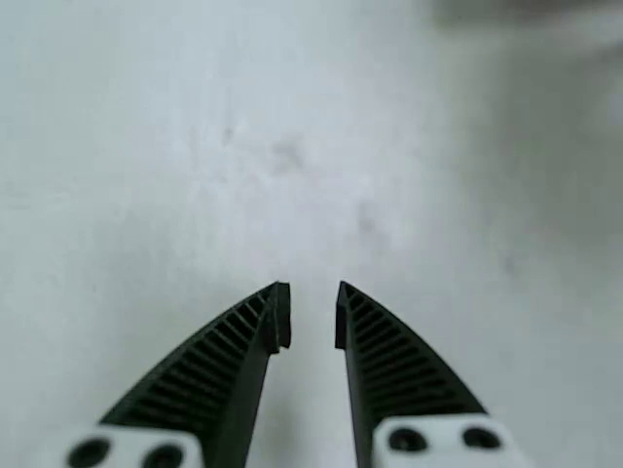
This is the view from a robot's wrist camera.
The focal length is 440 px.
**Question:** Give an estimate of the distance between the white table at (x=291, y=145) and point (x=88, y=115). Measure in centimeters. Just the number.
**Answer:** 12.1

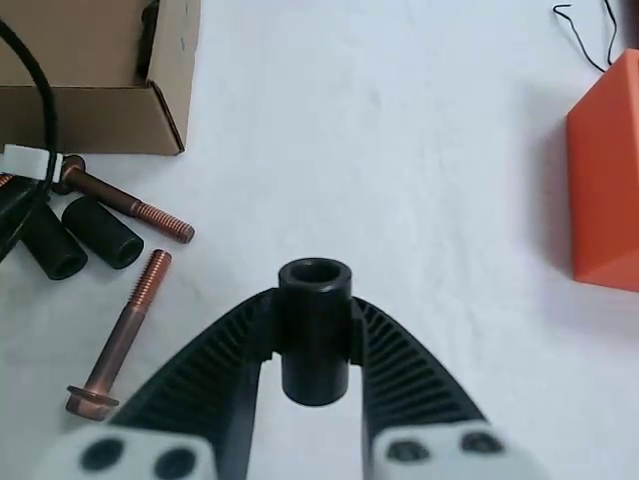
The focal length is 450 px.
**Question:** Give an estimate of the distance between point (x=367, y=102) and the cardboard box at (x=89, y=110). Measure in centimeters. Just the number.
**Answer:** 13.9

